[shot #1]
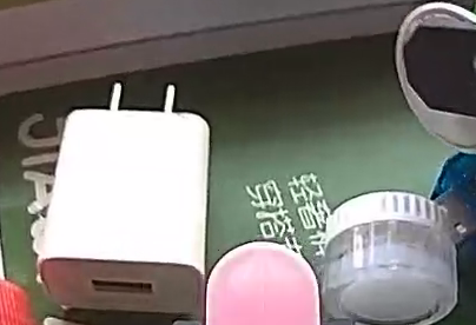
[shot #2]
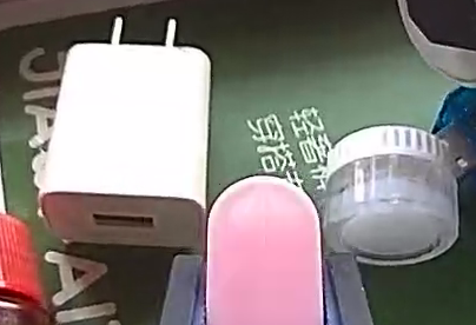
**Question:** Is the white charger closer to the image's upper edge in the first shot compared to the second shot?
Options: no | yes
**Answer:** no

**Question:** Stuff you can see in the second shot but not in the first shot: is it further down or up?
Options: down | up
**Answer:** down

